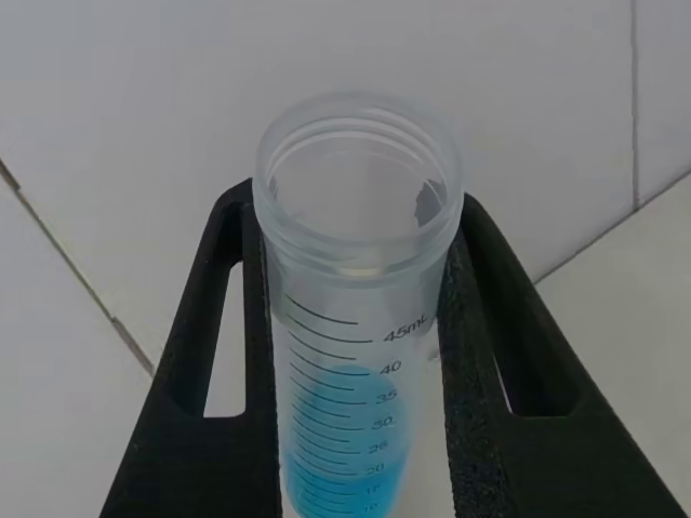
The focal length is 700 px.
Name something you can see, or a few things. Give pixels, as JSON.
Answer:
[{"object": "tube", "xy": [354, 381]}]

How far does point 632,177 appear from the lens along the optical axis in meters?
0.575

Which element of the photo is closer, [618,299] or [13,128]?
[13,128]

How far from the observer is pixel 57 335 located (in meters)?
0.365

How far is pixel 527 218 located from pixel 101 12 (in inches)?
13.52

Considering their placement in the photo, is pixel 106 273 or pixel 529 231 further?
pixel 529 231

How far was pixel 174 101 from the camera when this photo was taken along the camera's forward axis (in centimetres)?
33.4

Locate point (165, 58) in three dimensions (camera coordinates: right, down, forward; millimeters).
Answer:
(-85, -95, 321)

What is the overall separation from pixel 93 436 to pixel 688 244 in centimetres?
47.6

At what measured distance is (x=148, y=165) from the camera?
34.4cm

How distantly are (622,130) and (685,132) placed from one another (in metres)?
0.080

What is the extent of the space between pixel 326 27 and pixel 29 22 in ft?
0.484

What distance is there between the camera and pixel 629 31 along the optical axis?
0.483 metres

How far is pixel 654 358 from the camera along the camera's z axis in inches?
20.71

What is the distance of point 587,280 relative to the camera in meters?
0.592

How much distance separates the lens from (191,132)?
348 mm

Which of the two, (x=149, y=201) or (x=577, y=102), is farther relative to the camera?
(x=577, y=102)

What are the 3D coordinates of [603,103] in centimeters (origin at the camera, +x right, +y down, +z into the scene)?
(18.3, -11.1, 50.5)
